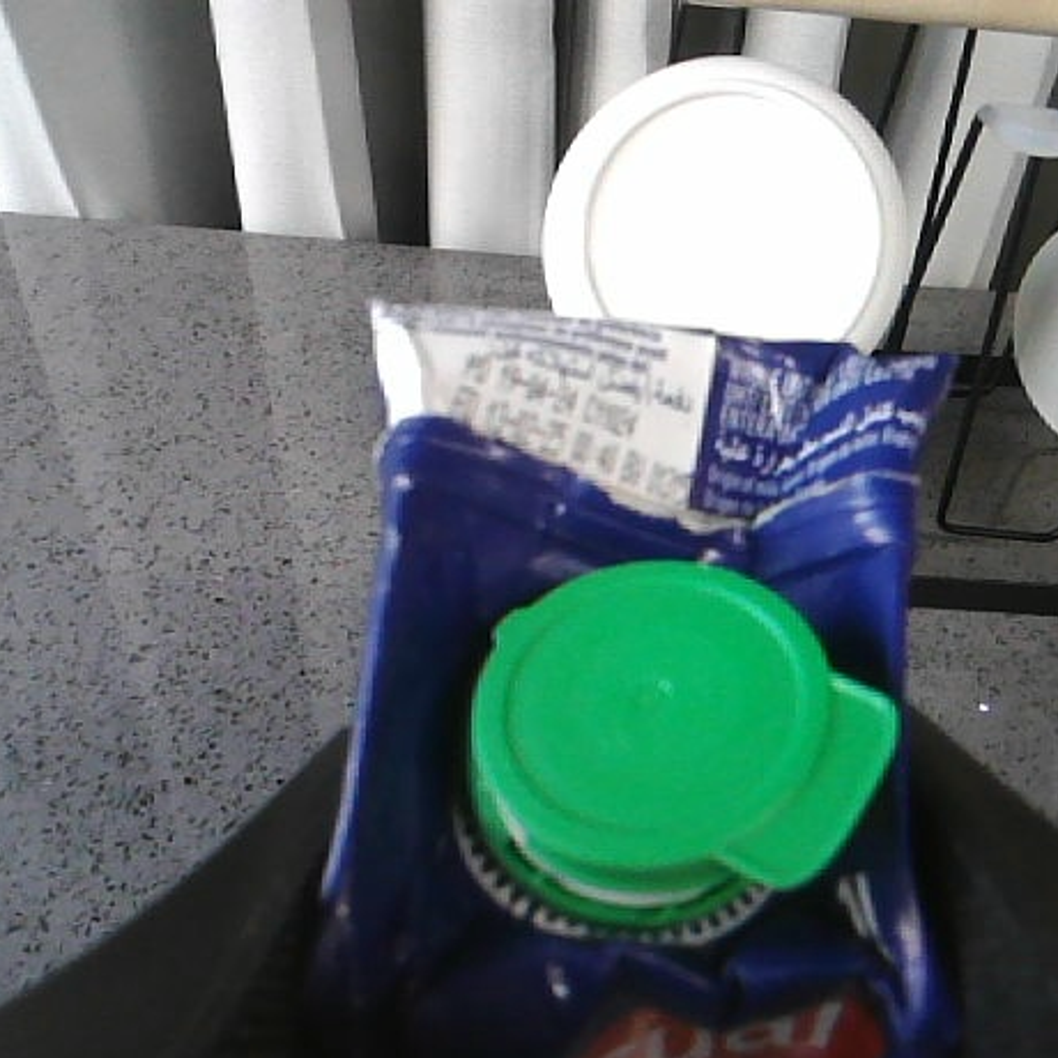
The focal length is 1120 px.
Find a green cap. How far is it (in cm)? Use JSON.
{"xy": [677, 757], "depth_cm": 8.4}
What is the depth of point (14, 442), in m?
0.39
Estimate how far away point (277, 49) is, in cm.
44.4
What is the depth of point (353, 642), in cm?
34.0
